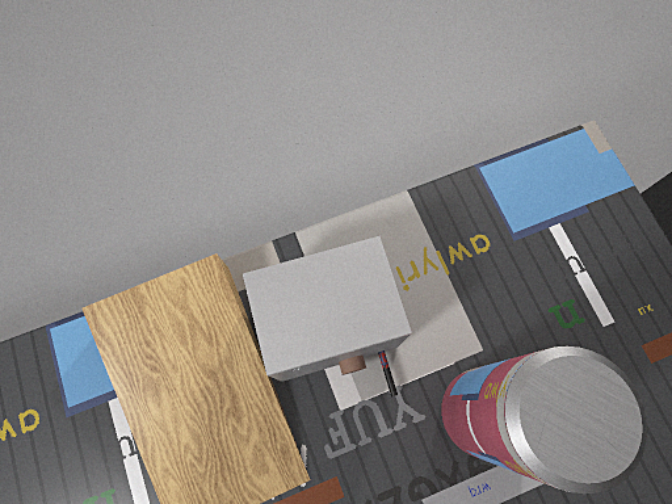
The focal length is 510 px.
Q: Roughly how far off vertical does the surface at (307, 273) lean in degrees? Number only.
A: 90
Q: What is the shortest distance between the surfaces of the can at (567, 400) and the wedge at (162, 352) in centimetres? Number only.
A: 8.7
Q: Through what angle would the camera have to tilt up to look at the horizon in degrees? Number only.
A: 73
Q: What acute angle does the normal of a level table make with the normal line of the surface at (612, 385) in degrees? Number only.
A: 0
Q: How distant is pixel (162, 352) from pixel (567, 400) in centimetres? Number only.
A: 22.2
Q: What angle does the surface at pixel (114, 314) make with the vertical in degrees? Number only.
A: 76
